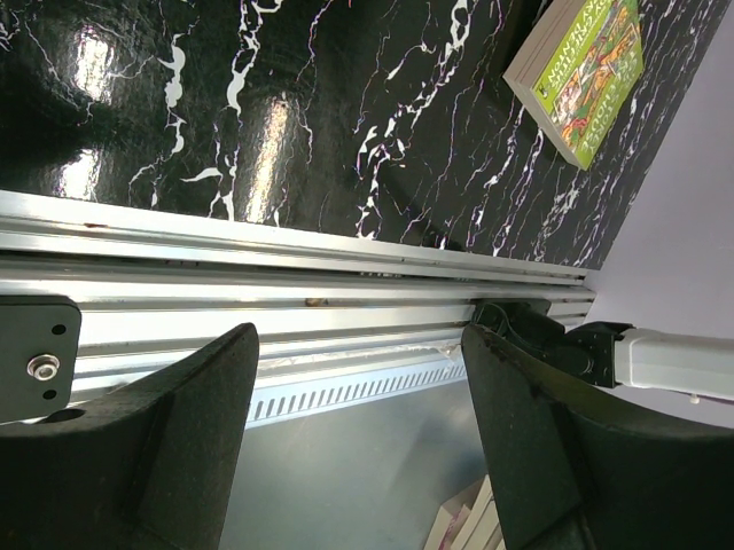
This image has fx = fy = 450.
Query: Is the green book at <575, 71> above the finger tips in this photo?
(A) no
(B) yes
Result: B
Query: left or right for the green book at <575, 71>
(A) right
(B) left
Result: A
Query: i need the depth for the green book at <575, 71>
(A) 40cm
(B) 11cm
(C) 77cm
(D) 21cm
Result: A
